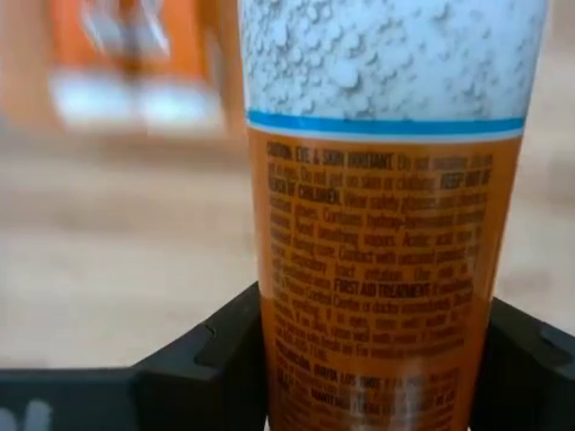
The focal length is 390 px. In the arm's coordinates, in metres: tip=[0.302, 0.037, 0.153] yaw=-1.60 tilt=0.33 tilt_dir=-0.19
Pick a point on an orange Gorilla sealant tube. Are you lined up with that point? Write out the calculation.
Orange Gorilla sealant tube: at (389, 82)
Where the gripper would land: (357, 280)
Offset right in the image ≈ -0.004 m
Offset up in the image ≈ 0.039 m
Image right, in the arm's axes = (cos(yaw), sin(yaw)) = (cos(-1.60), sin(-1.60)) = (-0.029, -1.000)
Image up, in the arm's axes = (-sin(yaw), cos(yaw)) = (1.000, -0.029)
Move = offset right × image right + offset up × image up = -0.004 × (-0.029, -1.000) + 0.039 × (1.000, -0.029) = (0.039, 0.003) m
Goal = tip + move = (0.302, 0.037) + (0.039, 0.003) = (0.341, 0.040) m
Length of the move = √(0.039² + 0.003²) = 0.039 m
Lined up (within 0.02 m)? 0.039 ≥ 0.02, so no
